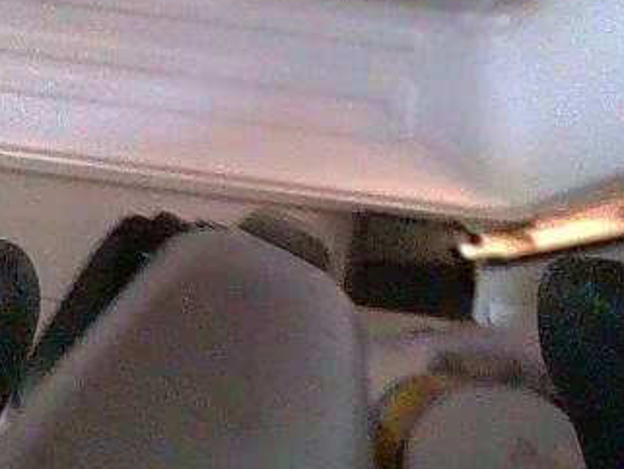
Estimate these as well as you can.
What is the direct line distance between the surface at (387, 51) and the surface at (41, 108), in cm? 20.6 cm.
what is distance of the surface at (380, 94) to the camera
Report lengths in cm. 45.4 cm.
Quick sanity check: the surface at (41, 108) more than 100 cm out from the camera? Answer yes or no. No.
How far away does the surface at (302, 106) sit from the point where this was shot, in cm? 45.6 cm.
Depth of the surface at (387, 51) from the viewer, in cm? 45.2 cm.
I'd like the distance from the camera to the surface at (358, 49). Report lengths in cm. 45.2 cm.
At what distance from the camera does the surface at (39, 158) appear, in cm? 47.3 cm.
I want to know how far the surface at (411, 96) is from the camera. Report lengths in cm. 45.5 cm.
